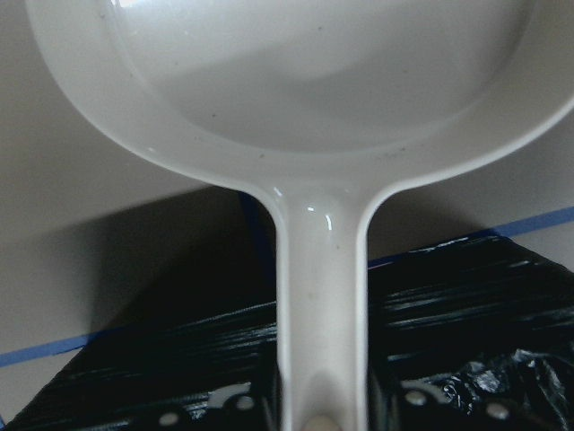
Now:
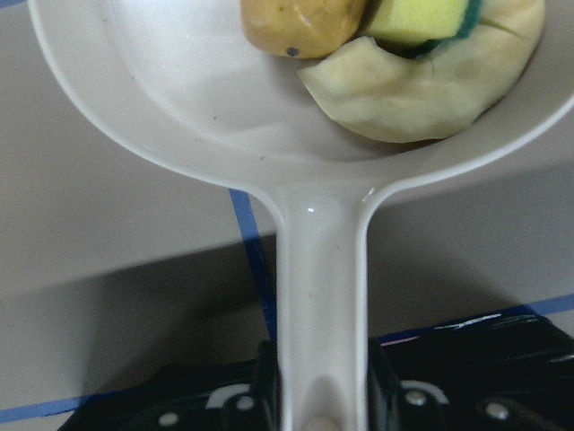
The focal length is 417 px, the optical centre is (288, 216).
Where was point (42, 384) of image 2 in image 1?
[50, 324]
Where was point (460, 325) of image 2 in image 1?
[432, 248]
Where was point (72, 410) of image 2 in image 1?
[80, 347]
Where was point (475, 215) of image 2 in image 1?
hidden
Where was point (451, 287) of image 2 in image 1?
[423, 215]
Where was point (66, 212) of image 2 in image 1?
[64, 158]
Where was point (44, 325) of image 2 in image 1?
[49, 268]
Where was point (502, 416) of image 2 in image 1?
on the gripper
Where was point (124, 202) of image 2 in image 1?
[118, 147]
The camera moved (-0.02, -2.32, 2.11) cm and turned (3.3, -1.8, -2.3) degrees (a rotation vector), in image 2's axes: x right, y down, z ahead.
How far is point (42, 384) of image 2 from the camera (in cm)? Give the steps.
Match in image 1: (50, 324)
Lens distortion: small
Without the rotation = (50, 324) rotated by (-3.3, 1.8, 2.3) degrees = (59, 338)
Shift in y = 338 − 384 = -46 px
Pixels from centre = 338 − 216 = 122 px
Depth = (focal length × move down − pixels from centre × move ahead) / shift = (417 × (-2.32) − 122 × 2.11) / (-46) = (-967.44 − 257.42) / (-46) = -1224.86 / (-46) = 26.6 cm
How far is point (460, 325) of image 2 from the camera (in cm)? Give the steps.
Match in image 1: (432, 248)
Lens distortion: small
Without the rotation = (432, 248) rotated by (-3.3, 1.8, 2.3) degrees = (446, 279)
Shift in y = 279 − 325 = -46 px
Pixels from centre = 279 − 216 = 63 px
Depth = (focal length × move down − pixels from centre × move ahead) / shift = (417 × (-2.32) − 63 × 2.11) / (-46) = (-967.44 − 132.93) / (-46) = -1100.37 / (-46) = 23.9 cm
